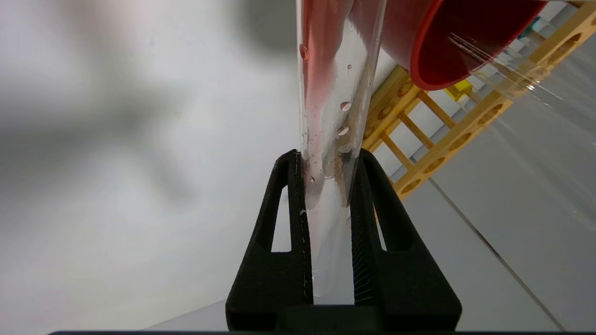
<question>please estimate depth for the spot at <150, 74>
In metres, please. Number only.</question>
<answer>0.166</answer>
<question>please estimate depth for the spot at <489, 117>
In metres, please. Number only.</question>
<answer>0.243</answer>
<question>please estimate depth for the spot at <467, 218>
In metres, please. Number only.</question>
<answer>0.439</answer>
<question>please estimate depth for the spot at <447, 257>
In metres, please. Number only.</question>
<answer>0.463</answer>
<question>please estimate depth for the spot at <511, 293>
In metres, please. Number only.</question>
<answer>0.403</answer>
